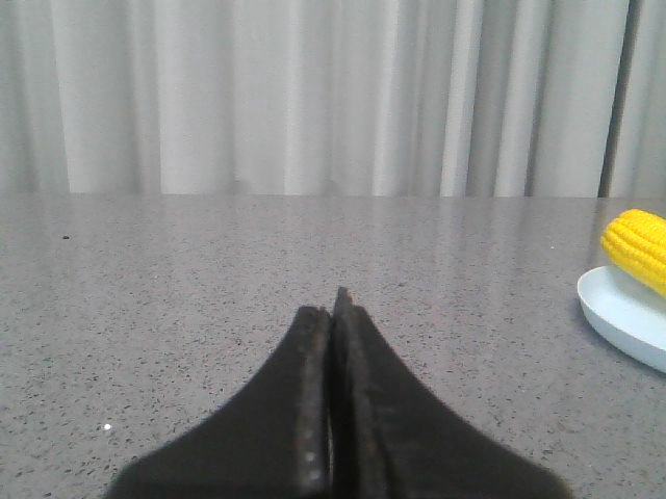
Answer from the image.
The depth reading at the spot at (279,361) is 3.6 in.
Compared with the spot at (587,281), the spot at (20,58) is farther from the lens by 11.6 in.
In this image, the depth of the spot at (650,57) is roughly 28.9 in.
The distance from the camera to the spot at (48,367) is 12.2 in.
